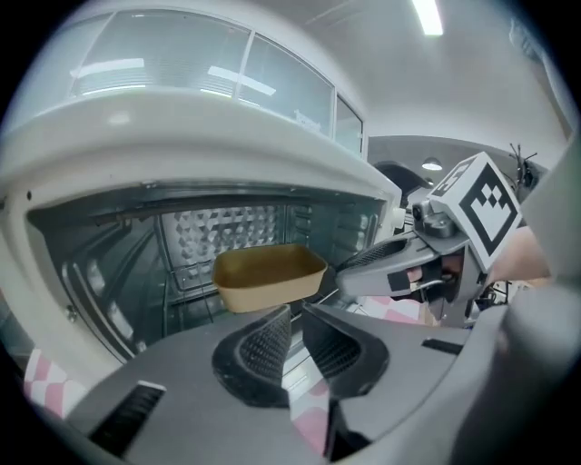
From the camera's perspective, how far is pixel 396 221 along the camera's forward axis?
20.7 cm

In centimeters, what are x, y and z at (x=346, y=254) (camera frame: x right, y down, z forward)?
(10.8, 4.2, 26.1)

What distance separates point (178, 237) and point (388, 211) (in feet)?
1.243

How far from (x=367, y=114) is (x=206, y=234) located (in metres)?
2.804

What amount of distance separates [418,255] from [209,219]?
0.320m

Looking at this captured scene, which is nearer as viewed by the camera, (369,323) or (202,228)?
(369,323)

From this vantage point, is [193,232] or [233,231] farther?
[233,231]

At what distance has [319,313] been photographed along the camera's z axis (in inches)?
3.34

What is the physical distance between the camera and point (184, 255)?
233mm

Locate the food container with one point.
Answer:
[270, 278]

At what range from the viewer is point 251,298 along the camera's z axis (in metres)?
0.150

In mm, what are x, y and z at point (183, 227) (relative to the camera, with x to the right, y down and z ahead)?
(-206, -12, 221)

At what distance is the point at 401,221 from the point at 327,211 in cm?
14.7

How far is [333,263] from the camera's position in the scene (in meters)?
0.288

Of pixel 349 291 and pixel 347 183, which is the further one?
pixel 349 291

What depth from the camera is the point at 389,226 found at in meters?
0.211

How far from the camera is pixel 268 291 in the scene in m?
0.157

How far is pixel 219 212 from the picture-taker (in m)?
0.259
